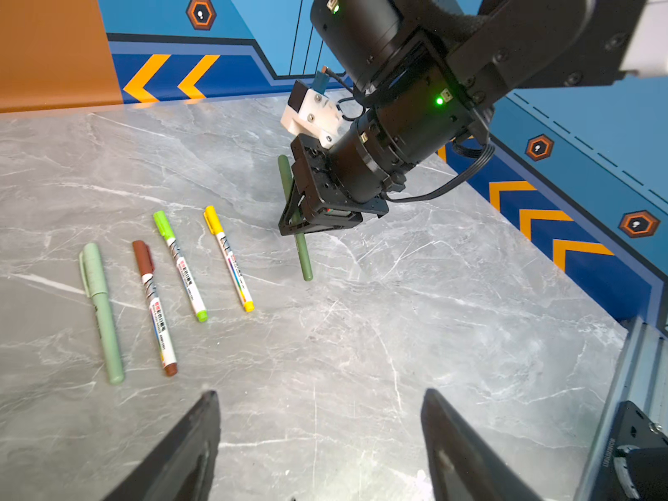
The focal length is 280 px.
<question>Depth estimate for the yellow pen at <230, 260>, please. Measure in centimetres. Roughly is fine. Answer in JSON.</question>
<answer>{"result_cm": 32}</answer>
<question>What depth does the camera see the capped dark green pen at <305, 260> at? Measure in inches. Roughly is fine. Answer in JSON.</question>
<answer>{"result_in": 12}</answer>
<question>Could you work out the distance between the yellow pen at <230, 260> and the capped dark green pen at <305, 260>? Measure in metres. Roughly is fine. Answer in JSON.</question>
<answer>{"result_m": 0.09}</answer>
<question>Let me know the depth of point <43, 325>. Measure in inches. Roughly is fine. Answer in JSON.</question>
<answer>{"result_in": 9}</answer>
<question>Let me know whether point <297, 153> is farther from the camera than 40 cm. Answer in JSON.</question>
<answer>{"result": false}</answer>
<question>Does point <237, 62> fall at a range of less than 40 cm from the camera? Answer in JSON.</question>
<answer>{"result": false}</answer>
